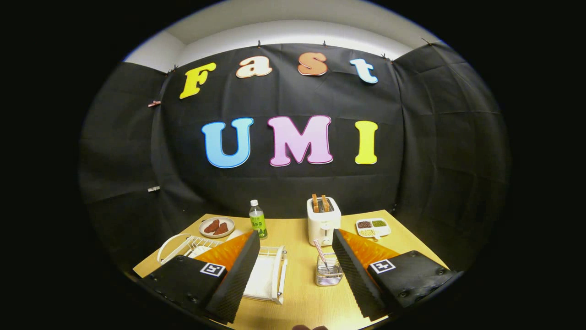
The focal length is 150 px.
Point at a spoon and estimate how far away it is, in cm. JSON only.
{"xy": [321, 255], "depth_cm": 34.4}
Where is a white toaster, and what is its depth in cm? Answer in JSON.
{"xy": [323, 222], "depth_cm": 48.2}
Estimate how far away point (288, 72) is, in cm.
70.7
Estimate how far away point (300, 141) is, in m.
0.791
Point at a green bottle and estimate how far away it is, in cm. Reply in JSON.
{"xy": [258, 219], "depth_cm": 55.6}
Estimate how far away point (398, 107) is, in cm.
78.5
